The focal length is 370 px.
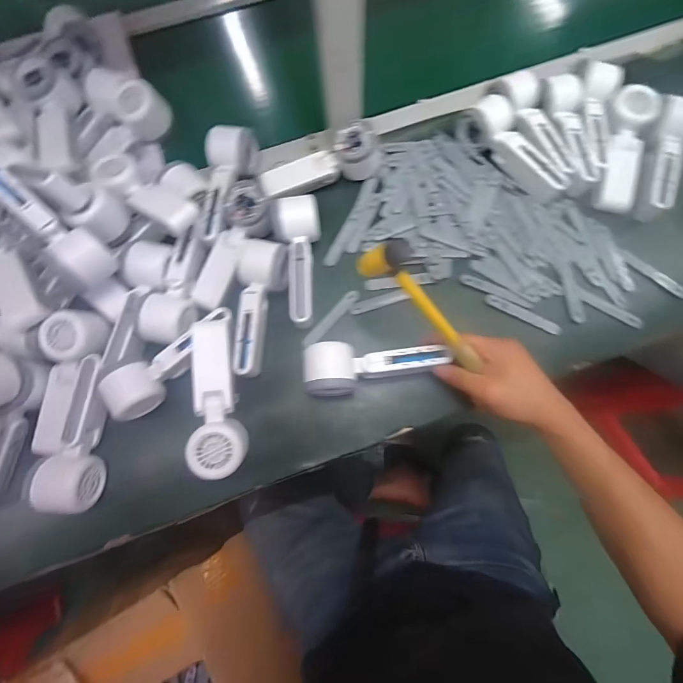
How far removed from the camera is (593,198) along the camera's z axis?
0.495m

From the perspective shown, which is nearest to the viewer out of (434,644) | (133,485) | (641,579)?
(641,579)

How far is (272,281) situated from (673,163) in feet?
1.724

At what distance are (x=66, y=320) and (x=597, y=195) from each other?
2.171 ft

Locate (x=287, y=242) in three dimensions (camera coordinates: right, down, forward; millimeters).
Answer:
(-66, -121, 457)

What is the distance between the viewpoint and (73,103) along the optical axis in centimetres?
47.0

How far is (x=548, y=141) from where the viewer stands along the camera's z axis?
486 millimetres

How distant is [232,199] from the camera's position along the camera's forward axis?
1.534ft

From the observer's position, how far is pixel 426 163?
1.685 feet

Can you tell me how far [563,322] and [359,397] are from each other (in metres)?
0.275

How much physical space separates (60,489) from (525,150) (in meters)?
0.663

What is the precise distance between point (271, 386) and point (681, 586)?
43.5 cm

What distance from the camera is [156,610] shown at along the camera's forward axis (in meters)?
0.572

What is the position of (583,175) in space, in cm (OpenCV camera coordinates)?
(30.9, -21.2, 47.6)

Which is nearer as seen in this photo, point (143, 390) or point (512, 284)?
point (143, 390)

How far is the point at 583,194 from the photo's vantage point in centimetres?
50.7

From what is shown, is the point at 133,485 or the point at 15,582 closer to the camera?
the point at 15,582

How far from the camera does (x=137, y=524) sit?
532mm

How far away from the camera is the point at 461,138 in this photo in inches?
20.38

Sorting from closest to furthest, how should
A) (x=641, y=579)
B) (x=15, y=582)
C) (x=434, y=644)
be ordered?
(x=641, y=579) < (x=15, y=582) < (x=434, y=644)

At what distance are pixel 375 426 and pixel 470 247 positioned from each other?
0.846 feet

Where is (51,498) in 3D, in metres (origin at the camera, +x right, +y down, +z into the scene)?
(-0.290, 0.156, 0.373)
